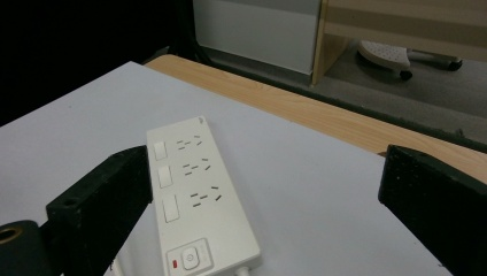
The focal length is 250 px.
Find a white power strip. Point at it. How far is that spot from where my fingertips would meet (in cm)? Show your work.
Where the fingertips would meet: at (262, 152), depth ≈ 11.2 cm
White power strip: at (207, 238), depth ≈ 23.1 cm
Forward = object depth - fingertip depth = 23.1 - 11.2 = 11.9 cm
Right of the fingertips ≈ -4.2 cm
Down from the fingertips ≈ 8.7 cm
Straight-line distance = √(forward² + right² + down²) = √(11.9² + (-4.2)² + 8.7²) = 15.3 cm
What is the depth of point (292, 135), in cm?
35.8
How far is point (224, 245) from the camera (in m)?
0.23
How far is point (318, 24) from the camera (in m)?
1.31
